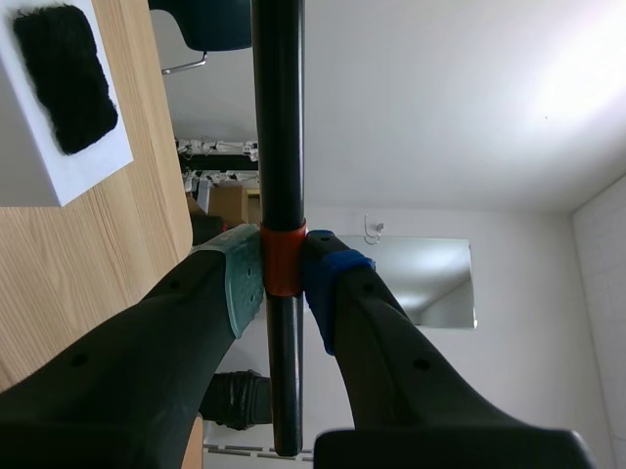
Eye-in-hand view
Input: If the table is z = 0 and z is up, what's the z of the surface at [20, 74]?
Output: Its height is 0.084 m.
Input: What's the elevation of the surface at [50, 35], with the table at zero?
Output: Its height is 0.090 m.
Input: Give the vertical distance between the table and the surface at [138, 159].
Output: It's 0.000 m up.
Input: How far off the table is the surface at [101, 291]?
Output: Its height is 0.000 m.
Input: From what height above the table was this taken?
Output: It's 0.305 m up.
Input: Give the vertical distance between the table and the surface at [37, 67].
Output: It's 0.088 m up.
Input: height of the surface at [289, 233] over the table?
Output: Its height is 0.285 m.
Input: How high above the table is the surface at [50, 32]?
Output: Its height is 0.090 m.
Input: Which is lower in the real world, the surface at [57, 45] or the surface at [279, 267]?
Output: The surface at [57, 45] is lower.
